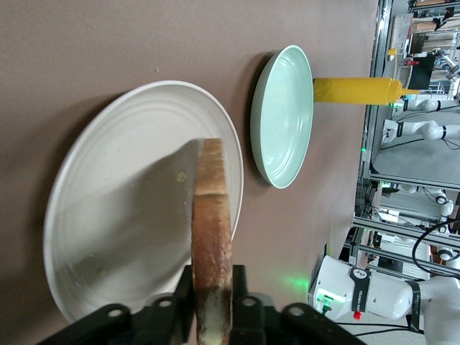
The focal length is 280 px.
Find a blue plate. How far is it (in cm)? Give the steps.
Location: (282, 111)
Edges: (277, 187), (286, 47)
Span in pixels = sqrt((286 - 277)^2 + (187 - 47)^2) = 140 px
True span ≈ 19.4 cm
Distance from the camera = focal length * true span / span in pixels = 280 * 19.4 / 140 = 38.8 cm
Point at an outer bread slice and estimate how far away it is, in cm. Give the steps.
Location: (211, 230)
Edges: (192, 241), (231, 241)
Span in pixels = 231 - 192 = 39 px
True span ≈ 1.9 cm
Distance from the camera = focal length * true span / span in pixels = 280 * 1.9 / 39 = 13.6 cm
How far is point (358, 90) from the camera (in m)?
0.471
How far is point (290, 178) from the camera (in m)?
0.459
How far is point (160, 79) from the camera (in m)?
0.227
